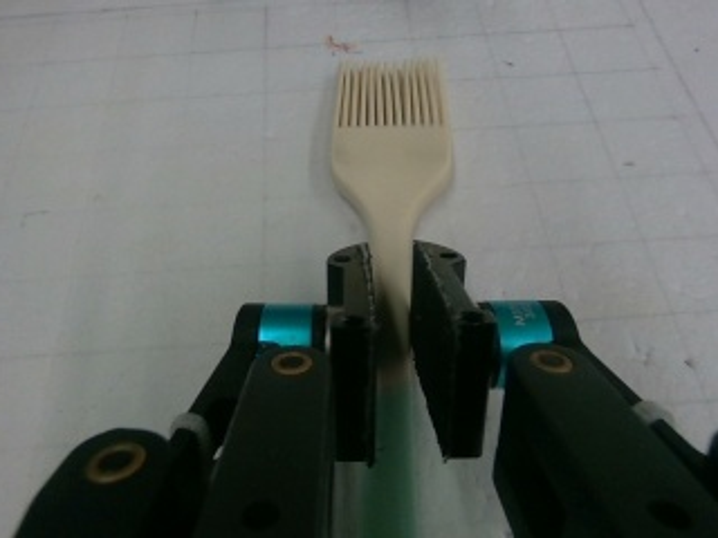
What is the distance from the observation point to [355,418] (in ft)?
0.250

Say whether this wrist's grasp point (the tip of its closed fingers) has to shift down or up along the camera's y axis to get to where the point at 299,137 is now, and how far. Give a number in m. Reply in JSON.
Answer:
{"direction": "up", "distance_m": 0.044}

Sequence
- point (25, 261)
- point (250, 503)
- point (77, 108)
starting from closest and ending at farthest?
1. point (250, 503)
2. point (25, 261)
3. point (77, 108)

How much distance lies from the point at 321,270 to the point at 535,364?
62 millimetres

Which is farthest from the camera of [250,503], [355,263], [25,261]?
[25,261]

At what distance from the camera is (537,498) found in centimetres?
6.2

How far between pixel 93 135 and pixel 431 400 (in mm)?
122

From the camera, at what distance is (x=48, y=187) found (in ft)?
0.427

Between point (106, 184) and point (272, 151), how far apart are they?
1.82 inches

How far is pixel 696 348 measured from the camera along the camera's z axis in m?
0.111

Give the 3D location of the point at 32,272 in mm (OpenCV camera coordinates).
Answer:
(-82, 1, 118)

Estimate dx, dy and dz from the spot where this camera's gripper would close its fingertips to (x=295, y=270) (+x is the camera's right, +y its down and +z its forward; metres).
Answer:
(-0.020, -0.006, 0.006)

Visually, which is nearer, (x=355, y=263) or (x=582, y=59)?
(x=355, y=263)

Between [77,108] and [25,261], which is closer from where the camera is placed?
[25,261]

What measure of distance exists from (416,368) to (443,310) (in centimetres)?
1.9

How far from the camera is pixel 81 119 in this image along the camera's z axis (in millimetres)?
141

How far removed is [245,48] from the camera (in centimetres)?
15.5

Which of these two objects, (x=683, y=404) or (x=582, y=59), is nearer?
(x=683, y=404)

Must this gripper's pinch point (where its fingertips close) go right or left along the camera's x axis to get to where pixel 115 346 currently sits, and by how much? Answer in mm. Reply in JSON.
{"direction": "left", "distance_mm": 60}

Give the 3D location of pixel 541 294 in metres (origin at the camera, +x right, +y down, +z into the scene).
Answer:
(0.043, 0.006, 0.116)

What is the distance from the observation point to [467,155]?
135mm

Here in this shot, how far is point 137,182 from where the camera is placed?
0.429 feet

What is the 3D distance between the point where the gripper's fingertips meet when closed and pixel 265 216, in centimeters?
3.7

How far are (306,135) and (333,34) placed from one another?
43mm

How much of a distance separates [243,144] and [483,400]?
0.321 ft

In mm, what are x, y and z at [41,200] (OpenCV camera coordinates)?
(-86, -19, 128)

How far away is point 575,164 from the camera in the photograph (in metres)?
0.134
